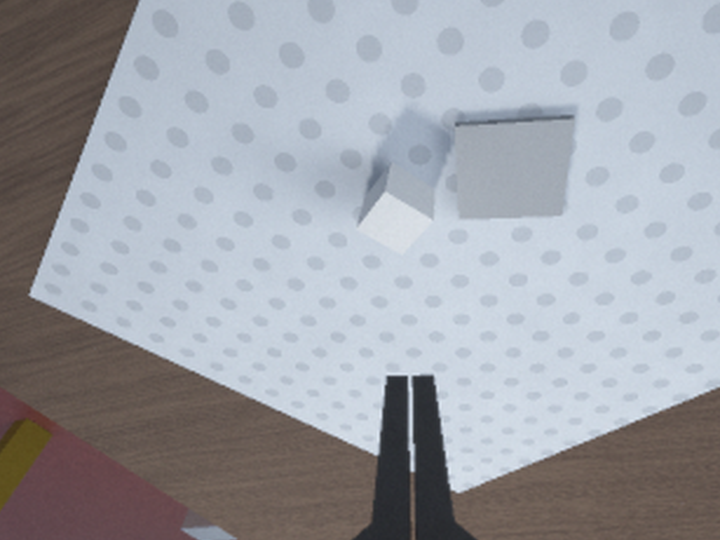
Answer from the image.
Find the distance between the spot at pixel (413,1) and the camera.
approx. 18.0 cm
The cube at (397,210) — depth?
approx. 21.7 cm
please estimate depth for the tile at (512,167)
approx. 21.7 cm
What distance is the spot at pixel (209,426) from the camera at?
approx. 44.7 cm
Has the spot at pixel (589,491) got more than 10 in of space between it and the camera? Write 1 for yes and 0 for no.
1
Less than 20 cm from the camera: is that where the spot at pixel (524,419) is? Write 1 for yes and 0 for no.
0
